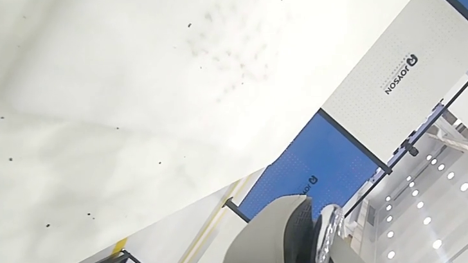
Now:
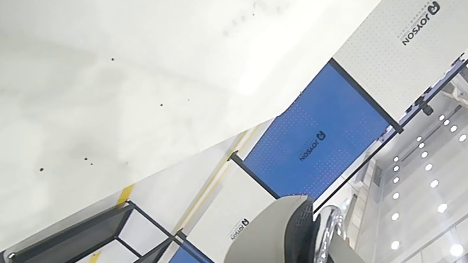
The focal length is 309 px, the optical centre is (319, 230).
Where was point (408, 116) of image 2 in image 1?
[396, 157]
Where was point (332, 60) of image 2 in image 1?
[320, 110]
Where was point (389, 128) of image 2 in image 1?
[379, 169]
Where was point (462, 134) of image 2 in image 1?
[450, 172]
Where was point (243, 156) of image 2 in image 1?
[237, 202]
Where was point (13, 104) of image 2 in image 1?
[28, 170]
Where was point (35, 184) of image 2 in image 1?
[41, 238]
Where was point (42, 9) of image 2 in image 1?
[59, 92]
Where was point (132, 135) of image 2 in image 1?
[132, 191]
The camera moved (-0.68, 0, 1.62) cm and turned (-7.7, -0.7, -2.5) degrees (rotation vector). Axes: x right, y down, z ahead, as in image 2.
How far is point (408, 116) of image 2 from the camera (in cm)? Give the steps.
In image 1: (396, 157)
Lens distortion: small
Without the rotation = (396, 157) rotated by (7.7, 0.7, 2.5) degrees = (408, 115)
Disparity in y = 115 − 116 = -1 px, too small to triangulate
Depth ≈ 305.7 cm
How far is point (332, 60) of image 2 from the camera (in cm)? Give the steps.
In image 1: (320, 110)
Lens distortion: small
Without the rotation = (320, 110) rotated by (7.7, 0.7, 2.5) degrees = (330, 59)
Disparity in x = 330 − 332 = -2 px, too small to triangulate
Depth ≈ 295.6 cm
